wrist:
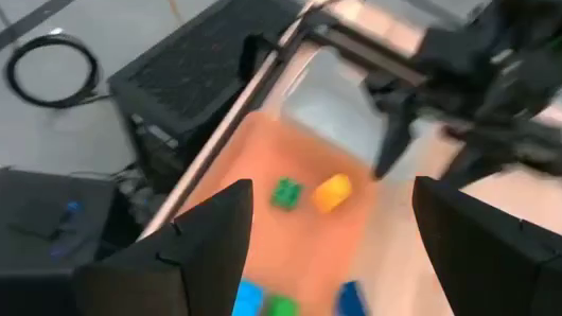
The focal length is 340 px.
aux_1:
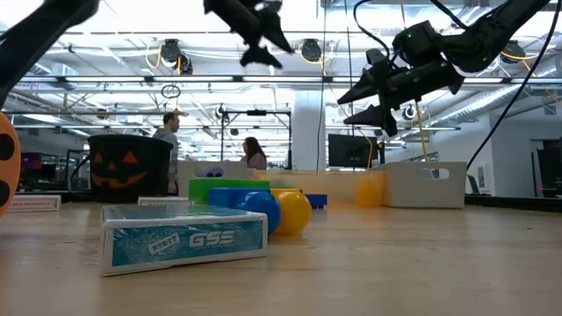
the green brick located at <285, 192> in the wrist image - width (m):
0.034
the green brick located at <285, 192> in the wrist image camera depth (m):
0.438
